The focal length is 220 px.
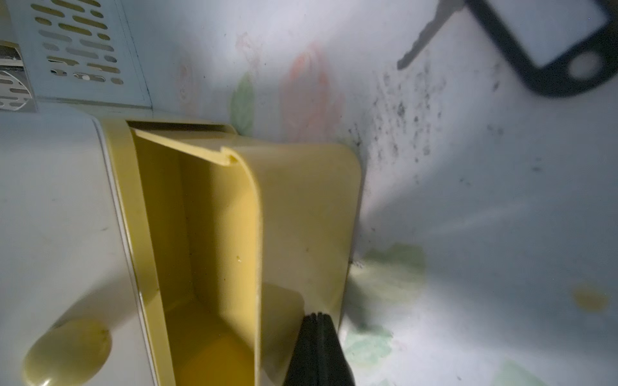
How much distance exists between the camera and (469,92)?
74 millimetres

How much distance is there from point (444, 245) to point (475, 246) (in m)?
0.01

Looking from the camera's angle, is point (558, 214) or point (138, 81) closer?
point (558, 214)

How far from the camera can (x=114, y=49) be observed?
24.7cm

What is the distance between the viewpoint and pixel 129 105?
0.811ft

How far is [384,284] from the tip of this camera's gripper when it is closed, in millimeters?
40

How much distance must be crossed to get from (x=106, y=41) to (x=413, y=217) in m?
0.36

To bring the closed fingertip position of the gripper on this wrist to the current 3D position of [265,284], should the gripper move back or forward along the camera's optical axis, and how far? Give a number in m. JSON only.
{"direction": "back", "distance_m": 0.026}

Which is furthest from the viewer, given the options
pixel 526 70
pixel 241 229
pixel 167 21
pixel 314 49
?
pixel 167 21

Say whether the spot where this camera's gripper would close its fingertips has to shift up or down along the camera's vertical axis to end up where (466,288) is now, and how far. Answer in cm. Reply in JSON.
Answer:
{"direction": "up", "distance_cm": 1.8}

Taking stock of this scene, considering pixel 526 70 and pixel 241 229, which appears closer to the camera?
pixel 526 70

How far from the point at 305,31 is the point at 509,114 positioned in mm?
95

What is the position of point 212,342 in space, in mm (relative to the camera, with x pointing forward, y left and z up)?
(215, 99, -131)

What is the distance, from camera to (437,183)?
3.38 inches

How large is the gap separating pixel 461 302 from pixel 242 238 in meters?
0.15

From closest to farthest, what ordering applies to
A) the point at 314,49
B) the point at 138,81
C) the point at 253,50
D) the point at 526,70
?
the point at 526,70 → the point at 314,49 → the point at 253,50 → the point at 138,81

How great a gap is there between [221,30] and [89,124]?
103 millimetres

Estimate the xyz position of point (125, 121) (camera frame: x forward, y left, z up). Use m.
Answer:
(0.113, 0.097, 0.038)

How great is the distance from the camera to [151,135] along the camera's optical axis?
99 millimetres

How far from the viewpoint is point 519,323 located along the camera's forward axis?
0.255 ft

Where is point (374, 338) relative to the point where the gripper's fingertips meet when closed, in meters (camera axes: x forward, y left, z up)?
(0.024, -0.034, -0.020)

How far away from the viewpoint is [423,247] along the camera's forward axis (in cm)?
9.4

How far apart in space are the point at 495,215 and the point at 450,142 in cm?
2.9

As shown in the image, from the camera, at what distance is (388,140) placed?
0.311 feet

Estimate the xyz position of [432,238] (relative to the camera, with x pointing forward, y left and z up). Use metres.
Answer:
(0.091, -0.050, -0.015)

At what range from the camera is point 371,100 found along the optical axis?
0.10 m
